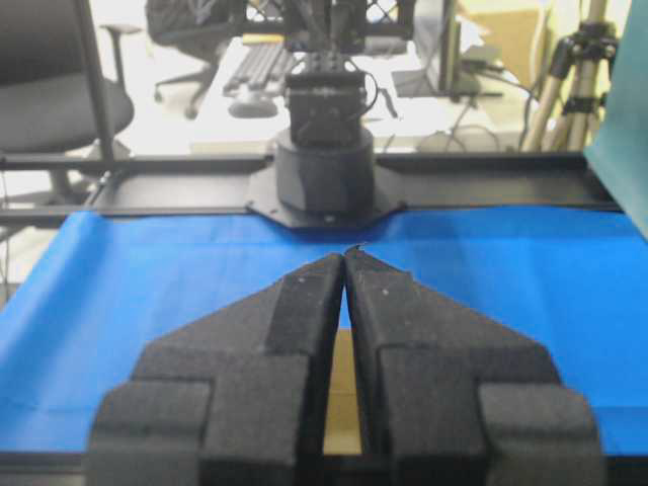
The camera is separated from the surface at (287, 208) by 26.0 inches.
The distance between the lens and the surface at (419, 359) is 3.4 inches.
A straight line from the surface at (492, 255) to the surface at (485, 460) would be 20.2 inches long.
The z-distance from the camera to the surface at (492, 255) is 22.6 inches.
